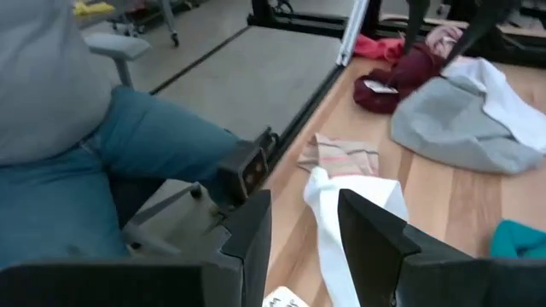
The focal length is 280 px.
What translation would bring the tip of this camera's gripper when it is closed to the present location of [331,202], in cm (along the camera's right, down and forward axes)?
(3.6, 2.2, 12.6)

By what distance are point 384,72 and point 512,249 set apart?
28.0cm

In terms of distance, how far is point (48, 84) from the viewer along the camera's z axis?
1.781 feet

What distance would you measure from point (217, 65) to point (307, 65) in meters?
0.760

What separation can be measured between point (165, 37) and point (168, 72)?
799 mm

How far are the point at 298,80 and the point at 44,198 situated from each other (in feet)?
5.758

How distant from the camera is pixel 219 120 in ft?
5.776

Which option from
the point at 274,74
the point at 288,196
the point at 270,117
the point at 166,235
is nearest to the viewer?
the point at 288,196

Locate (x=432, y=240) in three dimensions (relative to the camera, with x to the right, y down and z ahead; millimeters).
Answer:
(37, 20, 65)

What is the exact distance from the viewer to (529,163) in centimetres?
29.9

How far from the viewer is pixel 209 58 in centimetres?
242.9

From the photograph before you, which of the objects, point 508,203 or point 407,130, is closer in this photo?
point 508,203

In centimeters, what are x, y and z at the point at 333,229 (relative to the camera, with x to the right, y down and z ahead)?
(4.5, 5.9, 21.9)

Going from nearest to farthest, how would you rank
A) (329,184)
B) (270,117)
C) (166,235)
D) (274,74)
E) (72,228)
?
(329,184), (72,228), (166,235), (270,117), (274,74)

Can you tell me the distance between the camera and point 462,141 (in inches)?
11.69

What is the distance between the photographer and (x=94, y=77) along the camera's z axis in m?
0.663

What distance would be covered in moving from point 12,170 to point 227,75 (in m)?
1.761

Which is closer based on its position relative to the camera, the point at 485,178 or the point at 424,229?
the point at 424,229

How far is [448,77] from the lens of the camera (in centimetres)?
40.6

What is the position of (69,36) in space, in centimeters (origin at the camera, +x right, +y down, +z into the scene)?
(-44.2, -25.4, 58.2)

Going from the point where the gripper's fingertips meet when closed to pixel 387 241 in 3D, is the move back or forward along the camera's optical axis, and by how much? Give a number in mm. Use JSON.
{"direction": "back", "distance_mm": 44}

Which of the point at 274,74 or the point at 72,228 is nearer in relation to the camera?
the point at 72,228

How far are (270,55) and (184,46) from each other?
88.6 cm

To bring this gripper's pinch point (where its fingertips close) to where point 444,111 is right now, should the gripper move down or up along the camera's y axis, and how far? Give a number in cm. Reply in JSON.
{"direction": "up", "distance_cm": 7.1}

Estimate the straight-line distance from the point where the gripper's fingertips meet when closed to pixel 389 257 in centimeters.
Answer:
4.8

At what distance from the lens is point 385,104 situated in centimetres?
38.2

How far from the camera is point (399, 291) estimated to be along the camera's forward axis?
0.199 feet
